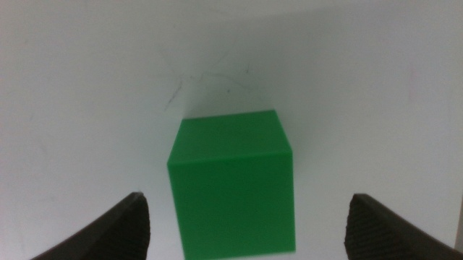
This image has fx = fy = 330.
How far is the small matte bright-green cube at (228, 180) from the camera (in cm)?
12.8
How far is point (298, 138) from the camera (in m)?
0.17
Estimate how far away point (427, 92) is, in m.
0.16
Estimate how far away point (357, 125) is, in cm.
16.9
